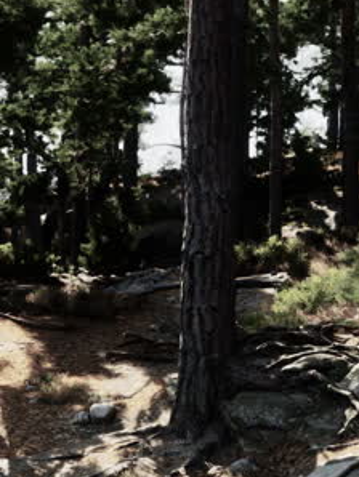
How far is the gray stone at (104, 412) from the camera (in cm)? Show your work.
Endpoints: (88, 412), (117, 412)
Actual size ≈ 37.2 cm
Size in the image = 117 − 88 = 29 px
Focal length ≈ 780 px
Depth = focal length × actual size ÷ size in the image = 780 × 37.2 ÷ 29 = 1000.6 cm
